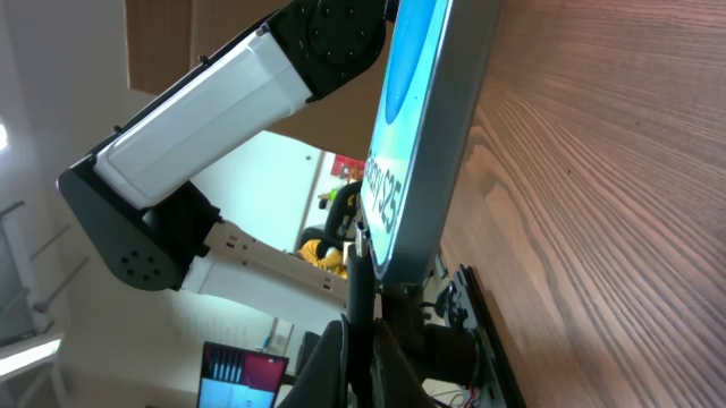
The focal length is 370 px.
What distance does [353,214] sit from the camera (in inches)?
84.13

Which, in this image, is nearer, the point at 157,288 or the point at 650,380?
the point at 650,380

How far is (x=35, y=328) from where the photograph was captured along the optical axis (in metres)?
2.936

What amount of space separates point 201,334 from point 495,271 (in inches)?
131.44

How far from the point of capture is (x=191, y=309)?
123.37 inches

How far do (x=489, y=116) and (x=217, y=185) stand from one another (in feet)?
7.435

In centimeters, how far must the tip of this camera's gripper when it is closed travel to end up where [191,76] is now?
23.3

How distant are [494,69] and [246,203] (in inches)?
86.94

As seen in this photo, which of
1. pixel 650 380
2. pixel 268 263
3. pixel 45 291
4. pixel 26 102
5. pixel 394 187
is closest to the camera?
pixel 394 187

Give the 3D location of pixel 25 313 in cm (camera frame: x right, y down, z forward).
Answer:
(-259.7, 85.6, 283.4)

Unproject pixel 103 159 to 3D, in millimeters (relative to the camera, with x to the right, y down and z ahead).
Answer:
(-197, -34, 282)

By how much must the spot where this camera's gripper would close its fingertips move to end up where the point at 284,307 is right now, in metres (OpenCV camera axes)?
(-0.074, 0.069, 0.269)

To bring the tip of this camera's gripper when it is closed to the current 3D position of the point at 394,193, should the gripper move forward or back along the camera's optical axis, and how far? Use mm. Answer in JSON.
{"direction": "back", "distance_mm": 34}

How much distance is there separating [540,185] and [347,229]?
68.97 inches

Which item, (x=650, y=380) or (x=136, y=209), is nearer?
(x=650, y=380)

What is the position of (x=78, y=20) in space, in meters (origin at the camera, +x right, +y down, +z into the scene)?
(-1.765, -1.149, 2.290)

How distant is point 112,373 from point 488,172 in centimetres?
406.7

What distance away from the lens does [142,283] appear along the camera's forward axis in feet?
1.075

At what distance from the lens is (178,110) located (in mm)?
257

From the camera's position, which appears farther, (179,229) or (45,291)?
(45,291)

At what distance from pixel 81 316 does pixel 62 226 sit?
32.69 inches

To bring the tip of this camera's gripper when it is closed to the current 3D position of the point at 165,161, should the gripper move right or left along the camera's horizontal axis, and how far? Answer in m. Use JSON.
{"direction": "left", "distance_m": 0.148}

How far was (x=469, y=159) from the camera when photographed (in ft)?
2.175

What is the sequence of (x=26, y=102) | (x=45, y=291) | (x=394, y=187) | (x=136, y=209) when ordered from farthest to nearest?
1. (x=45, y=291)
2. (x=26, y=102)
3. (x=136, y=209)
4. (x=394, y=187)

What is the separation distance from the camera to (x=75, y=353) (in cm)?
326.7

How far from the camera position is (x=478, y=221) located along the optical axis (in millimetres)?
570

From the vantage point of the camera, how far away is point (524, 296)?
1.362 feet
